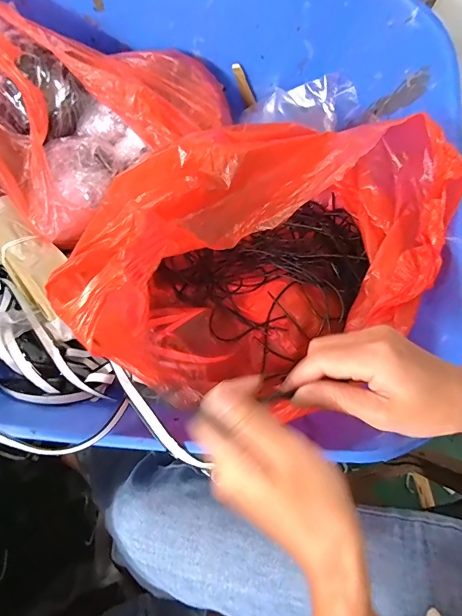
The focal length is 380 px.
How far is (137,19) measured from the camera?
462 mm

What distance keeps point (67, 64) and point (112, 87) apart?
2.09 inches

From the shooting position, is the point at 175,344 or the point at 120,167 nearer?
the point at 175,344

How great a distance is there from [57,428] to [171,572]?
15.9cm

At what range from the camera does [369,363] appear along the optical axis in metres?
0.23

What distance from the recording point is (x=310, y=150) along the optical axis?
438 millimetres

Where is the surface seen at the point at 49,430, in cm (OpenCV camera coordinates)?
(-16.1, 10.8, 33.6)

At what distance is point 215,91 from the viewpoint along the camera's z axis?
473 millimetres

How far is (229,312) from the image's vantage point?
0.46m

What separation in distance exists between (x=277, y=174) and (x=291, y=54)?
6.73 inches

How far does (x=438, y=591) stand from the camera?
1.017 ft

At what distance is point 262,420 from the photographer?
0.22 meters

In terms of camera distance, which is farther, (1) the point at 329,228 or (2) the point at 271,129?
(1) the point at 329,228

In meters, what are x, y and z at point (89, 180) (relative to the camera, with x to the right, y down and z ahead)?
(-0.156, -0.142, 0.411)

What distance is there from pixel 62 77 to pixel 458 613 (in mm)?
625

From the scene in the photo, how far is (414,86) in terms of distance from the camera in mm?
434

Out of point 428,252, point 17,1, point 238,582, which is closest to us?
point 238,582

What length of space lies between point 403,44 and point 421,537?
1.704ft

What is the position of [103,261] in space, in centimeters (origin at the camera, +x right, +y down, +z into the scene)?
(-11.2, -4.1, 32.8)

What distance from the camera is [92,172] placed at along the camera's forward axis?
41.3 cm

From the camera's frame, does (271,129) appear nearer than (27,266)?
No

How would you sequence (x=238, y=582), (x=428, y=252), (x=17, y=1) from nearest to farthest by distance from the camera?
(x=238, y=582)
(x=428, y=252)
(x=17, y=1)

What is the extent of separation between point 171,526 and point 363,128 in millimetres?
443
